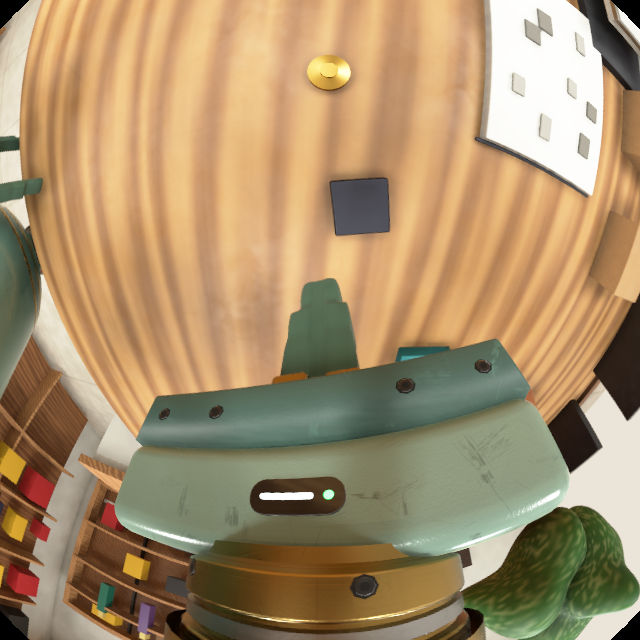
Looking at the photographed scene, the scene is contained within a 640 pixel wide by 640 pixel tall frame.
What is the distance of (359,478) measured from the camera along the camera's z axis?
4.2 centimetres

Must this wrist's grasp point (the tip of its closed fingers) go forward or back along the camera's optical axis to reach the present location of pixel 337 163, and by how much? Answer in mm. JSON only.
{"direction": "forward", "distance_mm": 39}

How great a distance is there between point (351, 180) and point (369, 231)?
47 millimetres

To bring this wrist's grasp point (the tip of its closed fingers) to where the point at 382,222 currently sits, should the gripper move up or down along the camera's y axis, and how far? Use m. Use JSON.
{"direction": "up", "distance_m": 0.069}

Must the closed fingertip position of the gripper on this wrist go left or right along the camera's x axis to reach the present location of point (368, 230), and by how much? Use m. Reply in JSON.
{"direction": "right", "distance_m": 0.040}

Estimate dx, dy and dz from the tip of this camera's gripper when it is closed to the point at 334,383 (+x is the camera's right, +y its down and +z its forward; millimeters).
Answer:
(2, 31, -88)

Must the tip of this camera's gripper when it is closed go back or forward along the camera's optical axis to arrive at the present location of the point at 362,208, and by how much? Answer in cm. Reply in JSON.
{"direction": "forward", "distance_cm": 5.1}

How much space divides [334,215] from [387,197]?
1.88 inches

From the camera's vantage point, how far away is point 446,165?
0.186m

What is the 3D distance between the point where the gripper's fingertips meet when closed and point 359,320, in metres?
0.138

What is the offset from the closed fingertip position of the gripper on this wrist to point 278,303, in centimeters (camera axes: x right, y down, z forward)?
(-4.5, -0.3, 11.9)

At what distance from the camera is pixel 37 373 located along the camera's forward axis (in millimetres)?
1474

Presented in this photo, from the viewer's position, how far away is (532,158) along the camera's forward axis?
156 millimetres

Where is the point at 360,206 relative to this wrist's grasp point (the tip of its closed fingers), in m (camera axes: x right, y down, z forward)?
(0.032, -0.080, 0.050)

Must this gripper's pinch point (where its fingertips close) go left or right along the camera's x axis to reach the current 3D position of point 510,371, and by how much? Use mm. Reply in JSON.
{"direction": "right", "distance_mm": 45}

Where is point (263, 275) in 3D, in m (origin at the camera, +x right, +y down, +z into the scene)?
(-0.056, -0.044, 0.252)

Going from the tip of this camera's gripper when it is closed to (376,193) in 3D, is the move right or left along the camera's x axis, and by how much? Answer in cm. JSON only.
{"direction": "right", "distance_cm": 4.5}

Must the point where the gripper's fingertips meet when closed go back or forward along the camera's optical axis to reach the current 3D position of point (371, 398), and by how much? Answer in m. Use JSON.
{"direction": "back", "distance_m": 0.094}

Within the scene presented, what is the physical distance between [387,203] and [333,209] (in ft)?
0.151

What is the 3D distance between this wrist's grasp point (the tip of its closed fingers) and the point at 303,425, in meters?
0.104
